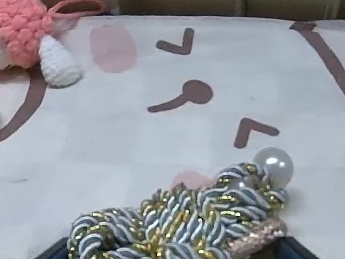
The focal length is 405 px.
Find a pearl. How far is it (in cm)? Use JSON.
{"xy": [276, 165], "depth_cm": 17.1}
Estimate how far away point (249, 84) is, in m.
0.229
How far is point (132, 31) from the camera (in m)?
0.262
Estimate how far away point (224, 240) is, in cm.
12.7
